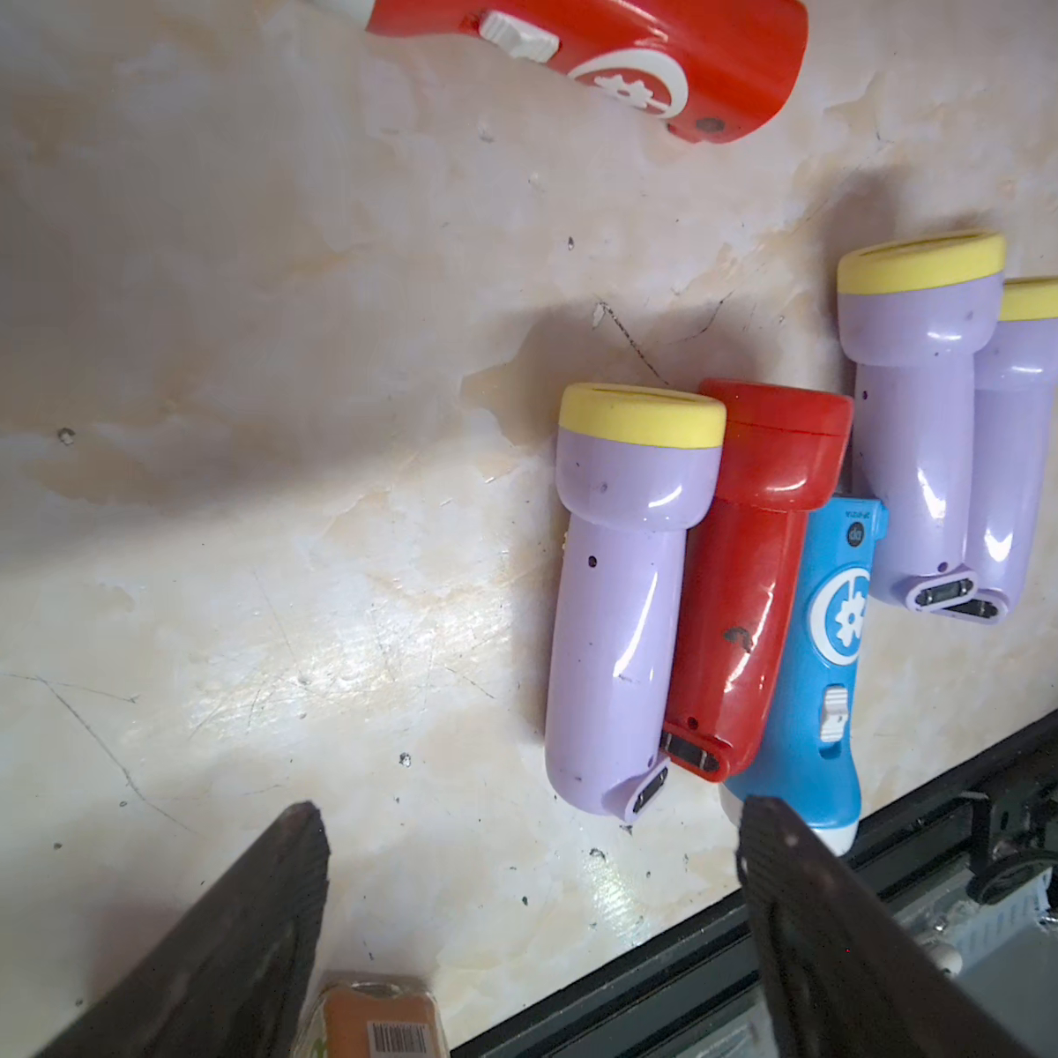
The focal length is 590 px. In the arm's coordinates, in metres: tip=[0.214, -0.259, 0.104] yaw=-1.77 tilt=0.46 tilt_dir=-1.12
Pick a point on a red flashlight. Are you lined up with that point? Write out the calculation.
Red flashlight: pixel (787, 428)
Where the gripper would land: (416, 624)
Error right in the picture: about 0.098 m
Error up in the picture: about 0.056 m
Picture right, in the arm's axes = (cos(yaw), sin(yaw)) = (cos(-1.77), sin(-1.77)) = (-0.198, -0.980)
Picture up, in the arm's axes = (-sin(yaw), cos(yaw)) = (0.980, -0.198)
Move = error right * picture right + error up * picture up = 0.098 * (-0.198, -0.980) + 0.056 * (0.980, -0.198) = (0.035, -0.107) m
Goal = tip + move = (0.214, -0.259) + (0.035, -0.107) = (0.249, -0.366) m
Length of the move = sqrt(0.035^2 + (-0.107)^2) = 0.113 m
Lined up (within 0.02 m)? 0.113 >= 0.02, so no
